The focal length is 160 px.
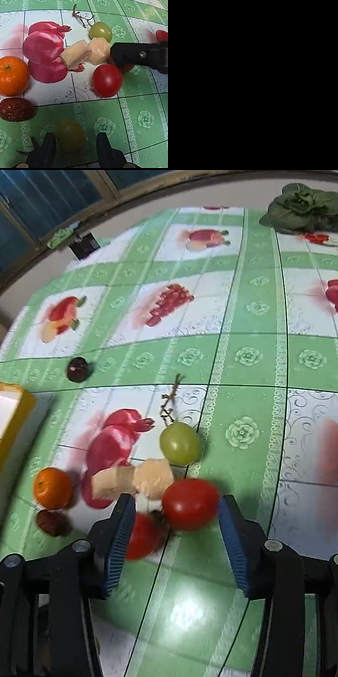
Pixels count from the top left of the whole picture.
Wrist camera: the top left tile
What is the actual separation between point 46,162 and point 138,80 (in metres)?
0.146

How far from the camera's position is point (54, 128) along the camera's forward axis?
0.135 m

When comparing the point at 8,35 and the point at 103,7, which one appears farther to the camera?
the point at 103,7

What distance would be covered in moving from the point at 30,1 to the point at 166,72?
0.206 m

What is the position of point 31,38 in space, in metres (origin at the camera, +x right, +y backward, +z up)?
(-0.059, -0.172, 0.053)

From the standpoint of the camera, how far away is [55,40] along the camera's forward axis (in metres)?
0.179

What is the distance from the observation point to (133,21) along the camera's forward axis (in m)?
0.240

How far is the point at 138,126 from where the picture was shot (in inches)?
6.21

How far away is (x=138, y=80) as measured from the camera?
0.609 feet

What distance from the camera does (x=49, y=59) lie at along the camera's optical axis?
16.5 centimetres

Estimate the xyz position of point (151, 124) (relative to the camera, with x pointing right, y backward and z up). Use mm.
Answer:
(77, -164, -44)

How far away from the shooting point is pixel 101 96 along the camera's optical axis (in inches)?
6.36

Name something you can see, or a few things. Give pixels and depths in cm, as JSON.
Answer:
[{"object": "round orange mandarin", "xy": [9, 76], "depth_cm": 11.7}, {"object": "pale green grape", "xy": [71, 134], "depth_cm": 11.4}, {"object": "green-and-white fruit-print tablecloth", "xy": [145, 118], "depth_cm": 16.5}, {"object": "red cherry tomato", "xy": [107, 80], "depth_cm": 14.4}, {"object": "wrinkled dark red date", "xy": [14, 109], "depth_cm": 11.7}]

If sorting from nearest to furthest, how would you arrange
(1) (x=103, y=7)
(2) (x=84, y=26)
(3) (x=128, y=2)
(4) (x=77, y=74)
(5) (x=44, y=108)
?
(5) (x=44, y=108) → (4) (x=77, y=74) → (2) (x=84, y=26) → (1) (x=103, y=7) → (3) (x=128, y=2)

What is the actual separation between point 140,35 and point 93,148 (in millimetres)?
182

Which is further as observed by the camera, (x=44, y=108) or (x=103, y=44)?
(x=103, y=44)

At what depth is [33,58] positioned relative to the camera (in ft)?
0.528

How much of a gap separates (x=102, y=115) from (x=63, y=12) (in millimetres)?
147
